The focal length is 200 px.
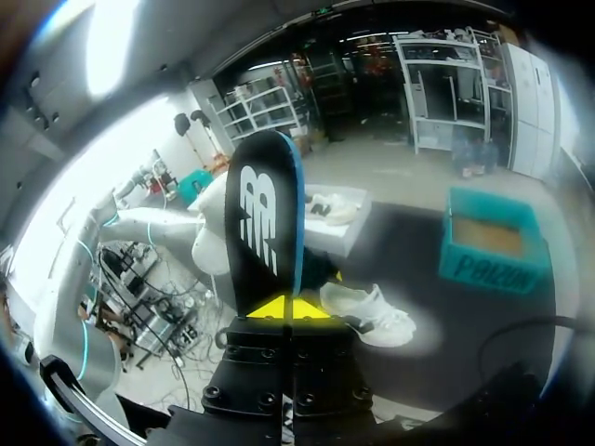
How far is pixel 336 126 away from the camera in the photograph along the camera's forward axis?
423.3 centimetres

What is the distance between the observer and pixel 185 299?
5.743 ft

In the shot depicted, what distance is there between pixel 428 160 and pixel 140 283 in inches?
159.94

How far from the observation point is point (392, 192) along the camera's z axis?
6.527 feet

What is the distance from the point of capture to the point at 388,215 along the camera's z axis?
2.466 feet

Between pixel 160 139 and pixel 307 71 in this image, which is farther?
pixel 160 139

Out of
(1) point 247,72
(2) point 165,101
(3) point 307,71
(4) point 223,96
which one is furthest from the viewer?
(4) point 223,96

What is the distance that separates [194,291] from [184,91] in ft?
14.78

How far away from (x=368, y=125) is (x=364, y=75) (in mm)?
1191

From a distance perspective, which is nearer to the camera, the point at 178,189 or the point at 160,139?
the point at 178,189

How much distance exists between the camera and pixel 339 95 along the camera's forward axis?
377.5 centimetres

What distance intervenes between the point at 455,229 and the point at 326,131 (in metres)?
3.53

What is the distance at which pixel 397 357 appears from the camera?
1.210 ft

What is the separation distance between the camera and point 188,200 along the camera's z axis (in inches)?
63.01

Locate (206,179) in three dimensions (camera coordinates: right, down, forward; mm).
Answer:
(-788, -413, 1683)

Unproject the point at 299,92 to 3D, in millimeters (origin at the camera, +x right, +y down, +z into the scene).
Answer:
(140, -2167, 2708)

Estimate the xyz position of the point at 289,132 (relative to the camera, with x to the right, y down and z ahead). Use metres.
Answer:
(-0.035, -1.861, 3.684)

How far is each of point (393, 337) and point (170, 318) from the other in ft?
6.56

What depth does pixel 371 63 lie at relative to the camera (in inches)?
101.80

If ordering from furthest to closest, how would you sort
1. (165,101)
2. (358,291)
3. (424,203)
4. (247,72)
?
(247,72), (165,101), (424,203), (358,291)

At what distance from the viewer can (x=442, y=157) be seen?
6.927 feet

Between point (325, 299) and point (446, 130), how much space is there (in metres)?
2.97

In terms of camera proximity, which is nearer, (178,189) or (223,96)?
(178,189)
